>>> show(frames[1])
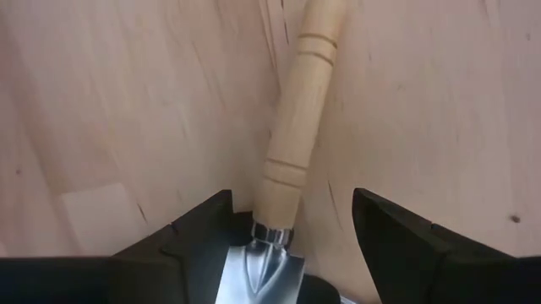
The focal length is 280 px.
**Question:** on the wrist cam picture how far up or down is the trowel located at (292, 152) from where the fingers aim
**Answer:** 1.8 cm up.

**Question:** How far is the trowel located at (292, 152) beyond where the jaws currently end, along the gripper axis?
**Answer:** About 0.7 cm.

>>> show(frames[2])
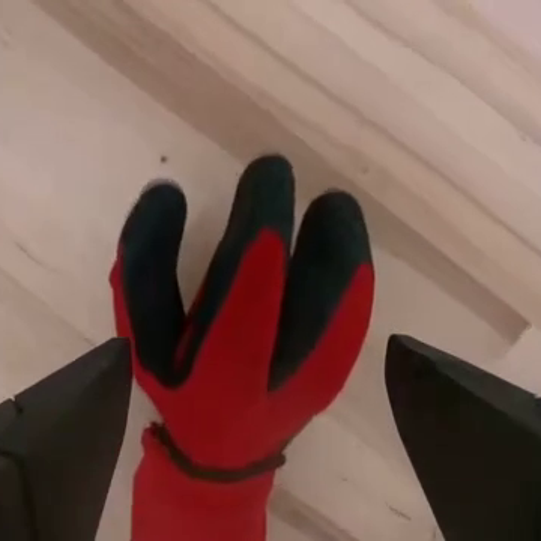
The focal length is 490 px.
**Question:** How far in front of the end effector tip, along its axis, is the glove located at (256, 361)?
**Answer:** About 4.5 cm.

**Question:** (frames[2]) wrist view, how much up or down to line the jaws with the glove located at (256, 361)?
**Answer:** 2.8 cm down.

